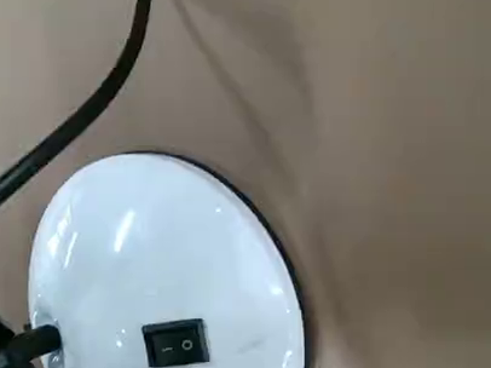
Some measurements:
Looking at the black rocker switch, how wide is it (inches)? 0.6 in
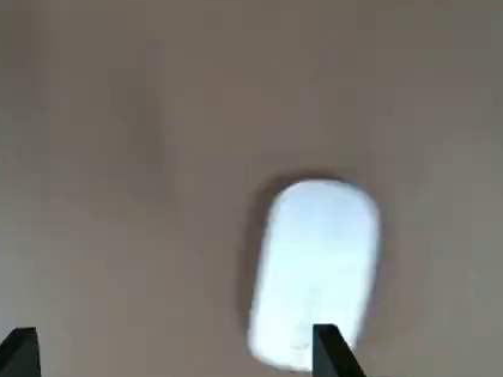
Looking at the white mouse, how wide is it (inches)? 2.6 in
